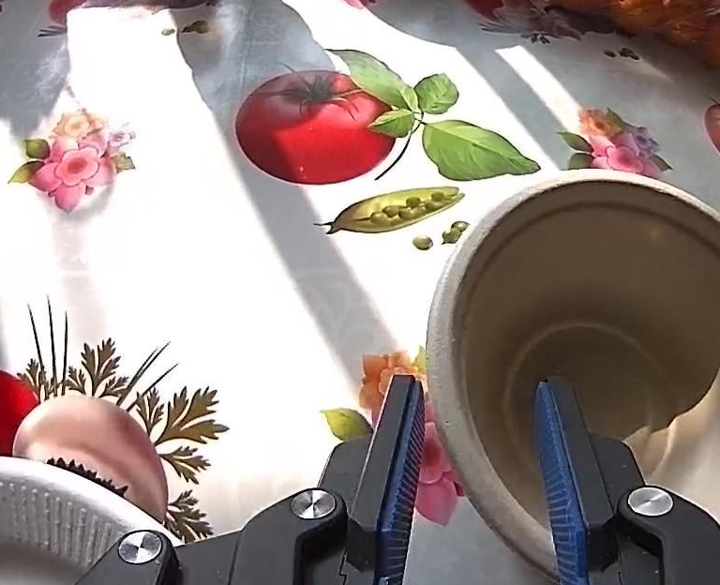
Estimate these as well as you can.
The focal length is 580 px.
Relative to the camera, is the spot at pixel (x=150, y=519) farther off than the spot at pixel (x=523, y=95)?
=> no
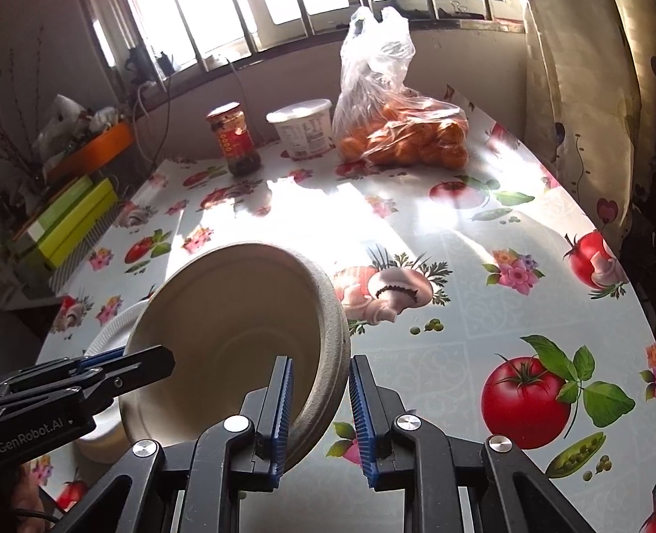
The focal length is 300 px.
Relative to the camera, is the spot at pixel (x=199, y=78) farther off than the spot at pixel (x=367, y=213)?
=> yes
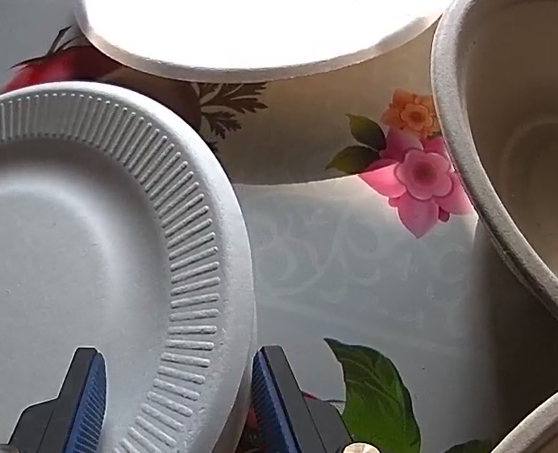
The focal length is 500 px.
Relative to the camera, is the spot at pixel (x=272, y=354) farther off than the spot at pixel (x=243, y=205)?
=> no
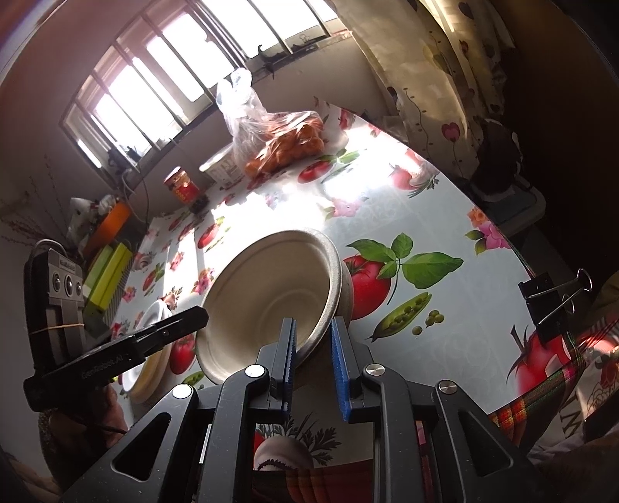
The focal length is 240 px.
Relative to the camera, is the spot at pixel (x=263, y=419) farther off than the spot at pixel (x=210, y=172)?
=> no
